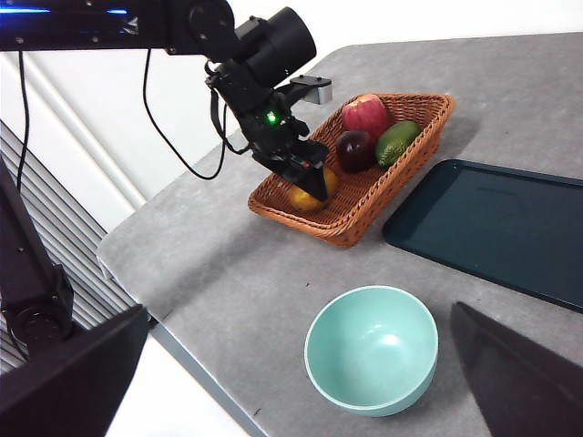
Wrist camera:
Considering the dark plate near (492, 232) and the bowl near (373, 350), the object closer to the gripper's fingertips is the bowl.
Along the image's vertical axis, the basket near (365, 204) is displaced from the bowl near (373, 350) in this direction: up.
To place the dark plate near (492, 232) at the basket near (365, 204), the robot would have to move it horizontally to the left in the image.
